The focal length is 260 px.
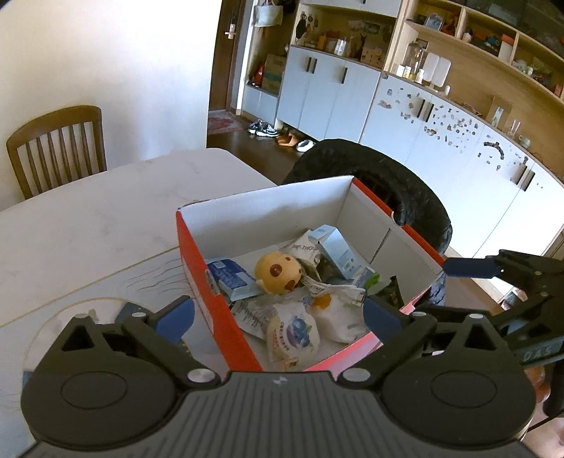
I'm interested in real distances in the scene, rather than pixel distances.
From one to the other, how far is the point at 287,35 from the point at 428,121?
1.745 meters

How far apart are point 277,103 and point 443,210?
2.324m

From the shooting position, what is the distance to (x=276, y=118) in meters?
2.566

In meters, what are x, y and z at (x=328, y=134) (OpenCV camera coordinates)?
(0.422, -0.884, 2.170)

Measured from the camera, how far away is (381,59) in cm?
163.1

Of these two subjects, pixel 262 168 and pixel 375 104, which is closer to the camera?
pixel 375 104

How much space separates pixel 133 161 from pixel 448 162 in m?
1.894

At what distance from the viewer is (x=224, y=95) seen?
2865mm

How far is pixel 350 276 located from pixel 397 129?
173.0cm

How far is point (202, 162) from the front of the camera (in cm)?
57.4

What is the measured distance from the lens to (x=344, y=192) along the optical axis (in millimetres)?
425

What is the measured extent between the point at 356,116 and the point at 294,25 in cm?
112.3

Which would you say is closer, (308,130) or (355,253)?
(355,253)

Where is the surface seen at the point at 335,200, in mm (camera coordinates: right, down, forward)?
(92, -58, 428)

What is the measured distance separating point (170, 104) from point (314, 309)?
1181 mm

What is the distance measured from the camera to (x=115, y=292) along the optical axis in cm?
30.2

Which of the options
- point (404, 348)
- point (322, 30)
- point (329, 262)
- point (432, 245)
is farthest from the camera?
point (322, 30)

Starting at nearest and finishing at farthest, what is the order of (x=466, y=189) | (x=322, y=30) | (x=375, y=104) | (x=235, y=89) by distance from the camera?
1. (x=466, y=189)
2. (x=375, y=104)
3. (x=322, y=30)
4. (x=235, y=89)

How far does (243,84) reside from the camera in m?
2.695

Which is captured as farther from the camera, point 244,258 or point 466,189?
point 466,189

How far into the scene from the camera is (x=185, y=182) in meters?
0.505

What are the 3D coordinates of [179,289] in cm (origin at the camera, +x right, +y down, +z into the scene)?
(-13.3, 7.2, 33.1)

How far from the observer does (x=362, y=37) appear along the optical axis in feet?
5.835
